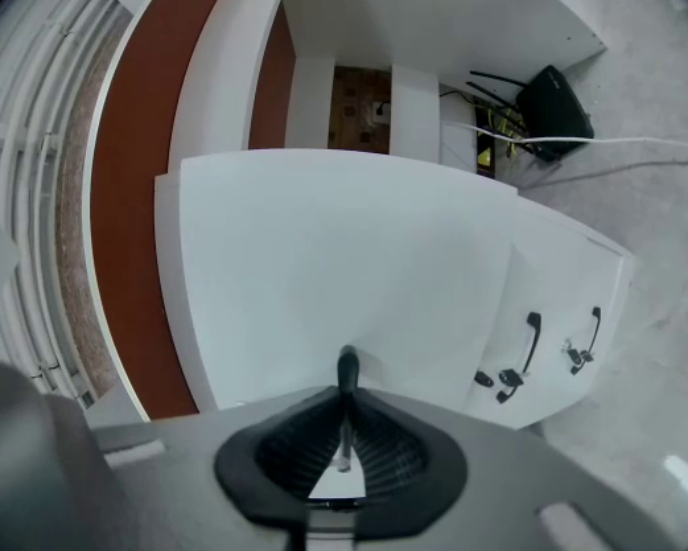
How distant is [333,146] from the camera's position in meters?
0.625

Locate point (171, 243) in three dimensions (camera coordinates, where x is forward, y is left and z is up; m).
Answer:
(0.135, 0.142, 0.028)

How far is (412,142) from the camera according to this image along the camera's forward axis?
0.503m

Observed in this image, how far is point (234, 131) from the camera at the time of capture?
12.8 cm

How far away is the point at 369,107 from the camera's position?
1.937 ft

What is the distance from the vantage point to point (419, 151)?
51.0 centimetres

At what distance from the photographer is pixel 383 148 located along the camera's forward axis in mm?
624

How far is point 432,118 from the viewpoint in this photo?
483 mm

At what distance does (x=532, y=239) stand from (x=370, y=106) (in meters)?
0.725

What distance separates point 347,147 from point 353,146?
19mm

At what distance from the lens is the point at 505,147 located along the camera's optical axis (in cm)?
52.4

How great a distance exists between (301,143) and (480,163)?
2.025 feet

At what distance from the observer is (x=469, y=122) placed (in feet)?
1.813

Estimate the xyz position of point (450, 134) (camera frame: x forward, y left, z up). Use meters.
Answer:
(0.567, -0.365, 0.496)

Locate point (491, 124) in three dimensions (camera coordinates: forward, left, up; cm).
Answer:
(53.0, -52.8, 55.8)
